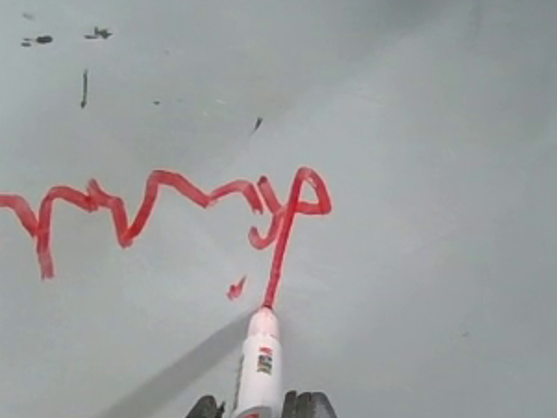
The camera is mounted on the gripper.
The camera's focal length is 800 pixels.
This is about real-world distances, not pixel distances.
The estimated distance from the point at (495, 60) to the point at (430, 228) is 5.0 cm.
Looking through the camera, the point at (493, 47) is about 20.5 cm away.
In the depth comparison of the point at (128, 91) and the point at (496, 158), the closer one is the point at (128, 91).
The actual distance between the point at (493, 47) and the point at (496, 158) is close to 3.4 cm.
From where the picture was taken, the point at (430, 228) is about 22.9 cm away.
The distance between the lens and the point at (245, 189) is 19.7 cm.
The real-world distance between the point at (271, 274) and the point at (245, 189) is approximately 2.9 cm.
